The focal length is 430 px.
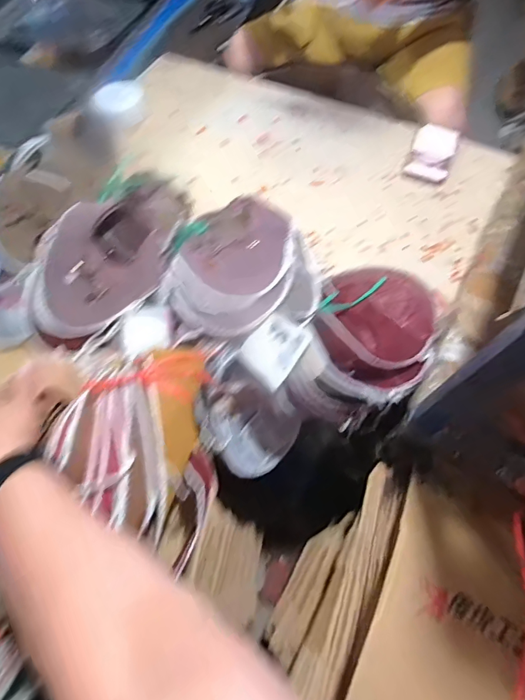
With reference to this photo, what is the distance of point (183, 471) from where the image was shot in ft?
1.470

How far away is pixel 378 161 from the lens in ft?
2.691

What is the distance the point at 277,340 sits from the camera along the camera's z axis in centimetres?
53.3

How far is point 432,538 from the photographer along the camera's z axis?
0.492 m

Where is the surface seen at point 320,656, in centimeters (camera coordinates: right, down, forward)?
(6.5, 34.7, 54.6)

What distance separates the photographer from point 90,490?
0.408 metres

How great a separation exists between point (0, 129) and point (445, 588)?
1383mm

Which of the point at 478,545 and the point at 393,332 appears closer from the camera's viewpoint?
the point at 478,545

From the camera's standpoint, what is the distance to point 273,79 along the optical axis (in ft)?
3.279

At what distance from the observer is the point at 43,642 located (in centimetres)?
26.2

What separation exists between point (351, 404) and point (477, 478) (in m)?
0.180

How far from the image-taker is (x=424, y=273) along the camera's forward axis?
0.754 meters

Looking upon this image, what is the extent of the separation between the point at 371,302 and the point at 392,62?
791mm

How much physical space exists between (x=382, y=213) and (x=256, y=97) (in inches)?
17.55

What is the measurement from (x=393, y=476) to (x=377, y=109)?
0.871 metres

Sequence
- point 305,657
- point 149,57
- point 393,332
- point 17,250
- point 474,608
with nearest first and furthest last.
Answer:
point 474,608, point 305,657, point 393,332, point 17,250, point 149,57

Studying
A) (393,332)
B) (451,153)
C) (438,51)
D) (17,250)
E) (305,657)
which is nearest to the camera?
(305,657)

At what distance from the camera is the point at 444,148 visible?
86.0 cm

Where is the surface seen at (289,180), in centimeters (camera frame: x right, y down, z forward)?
(5.3, -33.6, 81.8)

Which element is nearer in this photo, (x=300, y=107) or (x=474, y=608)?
(x=474, y=608)

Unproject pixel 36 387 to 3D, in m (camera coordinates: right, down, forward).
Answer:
(-0.255, 0.039, 0.485)

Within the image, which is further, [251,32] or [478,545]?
[251,32]

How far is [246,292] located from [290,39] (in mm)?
931
